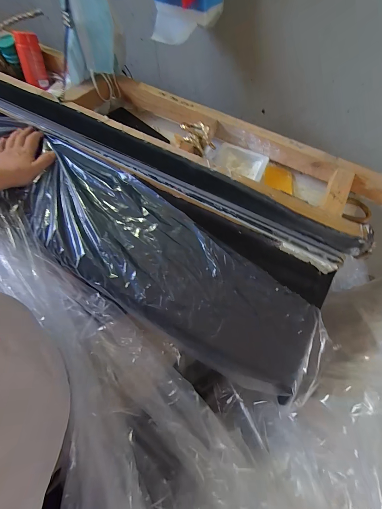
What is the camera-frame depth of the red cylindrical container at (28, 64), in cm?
58.8
